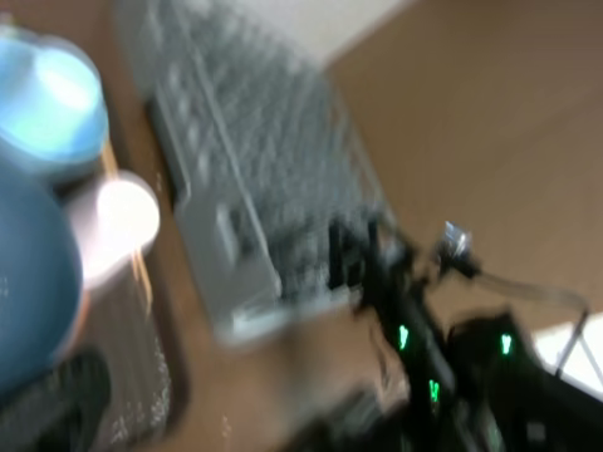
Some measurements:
Checking the point at column 410, row 138 against the point at column 79, row 333, the one with less depth is the point at column 79, row 333.
From the lens, the point at column 63, row 312 is about 29.7 cm away.
Going straight from the point at column 300, row 92 to the point at column 38, row 60 covers 59.0 cm.
The point at column 191, row 131 sits 47.7 cm from the camera.
The distance of the point at column 63, row 312 from the point at column 191, row 131 is about 25.6 cm.
The direct distance between the point at column 79, row 333 and the point at column 410, row 138 works out to 82.4 cm.
The z-distance from the camera to the point at column 300, row 92 is 84.2 cm.
The point at column 38, row 60 sits 30.7 cm from the camera.
